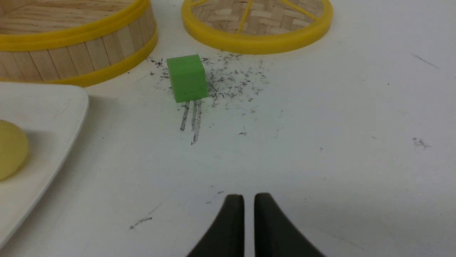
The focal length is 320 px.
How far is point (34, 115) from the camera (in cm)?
31.7
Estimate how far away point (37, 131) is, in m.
0.303
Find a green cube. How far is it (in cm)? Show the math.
Pixel: (187, 75)
Opposite edges: (184, 56), (191, 100)
Span in pixels = √((191 - 184)² + (100 - 56)²) = 45 px
Real span ≈ 4.5 cm
Depth = focal length × real span / span in pixels = 320 × 4.5 / 45 = 32.0 cm
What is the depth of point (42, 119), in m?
0.313
